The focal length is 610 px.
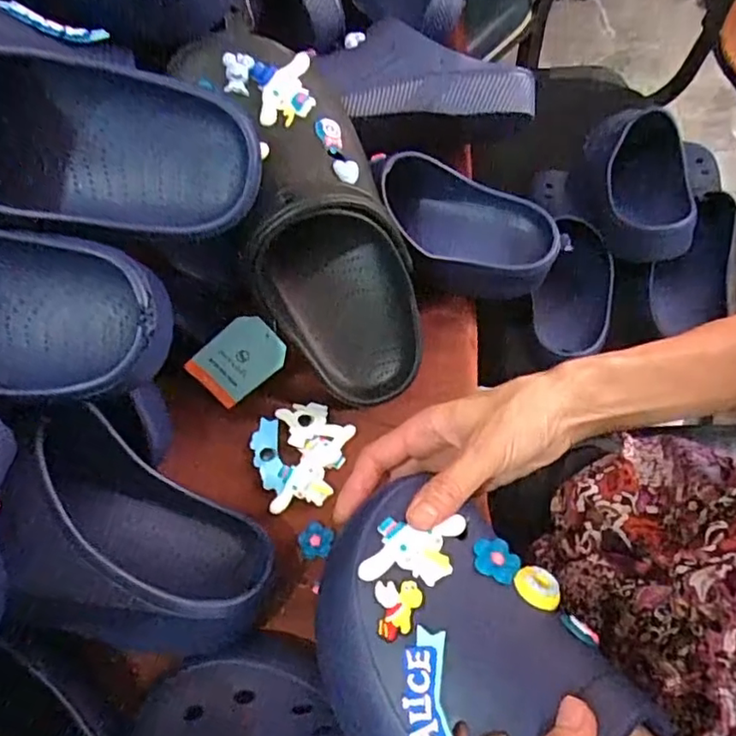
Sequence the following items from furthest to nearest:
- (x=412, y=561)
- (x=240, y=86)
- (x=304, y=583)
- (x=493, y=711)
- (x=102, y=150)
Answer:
(x=304, y=583) > (x=240, y=86) > (x=102, y=150) > (x=412, y=561) > (x=493, y=711)

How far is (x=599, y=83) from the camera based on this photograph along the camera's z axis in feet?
2.882

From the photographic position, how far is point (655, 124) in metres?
0.692

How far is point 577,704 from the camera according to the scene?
0.805 ft

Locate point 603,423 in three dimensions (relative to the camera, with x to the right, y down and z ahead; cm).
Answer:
(13.9, 3.2, 35.8)

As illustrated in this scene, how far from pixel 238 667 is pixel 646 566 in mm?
284

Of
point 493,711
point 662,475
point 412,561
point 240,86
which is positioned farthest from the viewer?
point 662,475

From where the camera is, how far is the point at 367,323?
46.2 cm

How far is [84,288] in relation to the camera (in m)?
0.341

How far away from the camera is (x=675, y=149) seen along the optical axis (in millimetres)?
721

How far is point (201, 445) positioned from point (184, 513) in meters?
0.080

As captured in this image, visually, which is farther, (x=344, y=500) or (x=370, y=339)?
(x=370, y=339)

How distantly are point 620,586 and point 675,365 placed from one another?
0.177m

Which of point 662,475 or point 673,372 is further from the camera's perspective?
point 662,475

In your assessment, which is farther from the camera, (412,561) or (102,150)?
(102,150)

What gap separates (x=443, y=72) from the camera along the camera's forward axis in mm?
515

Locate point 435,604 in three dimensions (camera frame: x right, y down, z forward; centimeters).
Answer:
(3.3, 11.7, 30.2)

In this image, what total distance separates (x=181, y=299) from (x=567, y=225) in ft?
1.452

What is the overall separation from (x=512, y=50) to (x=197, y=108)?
86.9 centimetres

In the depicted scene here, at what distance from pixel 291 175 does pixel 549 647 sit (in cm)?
30.6

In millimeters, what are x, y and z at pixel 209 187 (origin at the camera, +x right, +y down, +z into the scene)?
(-93, -106, 358)

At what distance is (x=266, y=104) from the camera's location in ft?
1.310

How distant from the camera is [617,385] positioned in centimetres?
35.4
